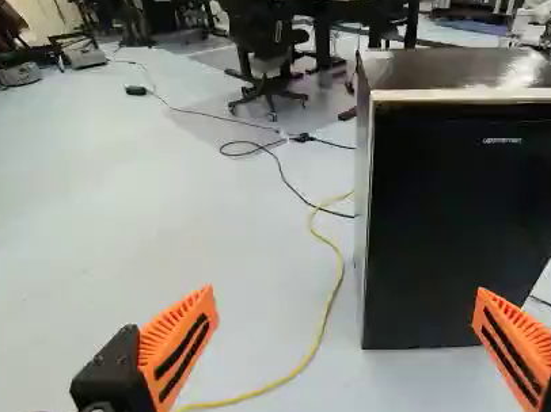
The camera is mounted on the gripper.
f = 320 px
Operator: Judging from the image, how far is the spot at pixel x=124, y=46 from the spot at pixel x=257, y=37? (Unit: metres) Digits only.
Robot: 3.78
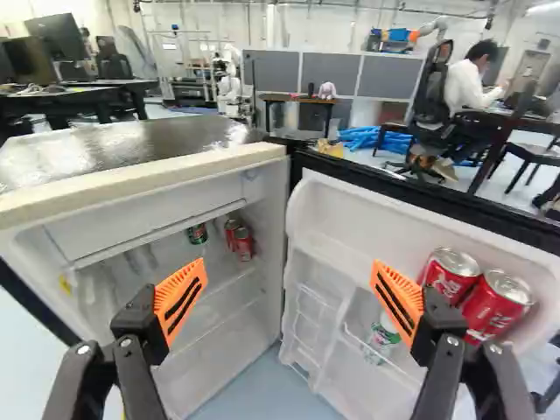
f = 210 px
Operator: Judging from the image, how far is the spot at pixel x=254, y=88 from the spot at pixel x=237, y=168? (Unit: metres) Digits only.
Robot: 3.14
